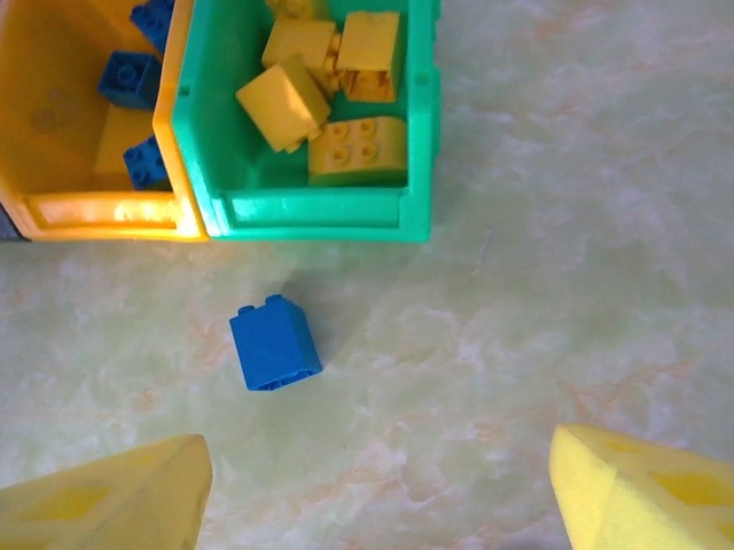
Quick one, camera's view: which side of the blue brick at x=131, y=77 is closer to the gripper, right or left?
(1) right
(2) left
(1)
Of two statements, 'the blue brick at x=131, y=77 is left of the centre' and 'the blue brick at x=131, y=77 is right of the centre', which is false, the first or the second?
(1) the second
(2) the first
(1)
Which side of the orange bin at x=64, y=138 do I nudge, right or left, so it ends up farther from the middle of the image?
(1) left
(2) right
(2)
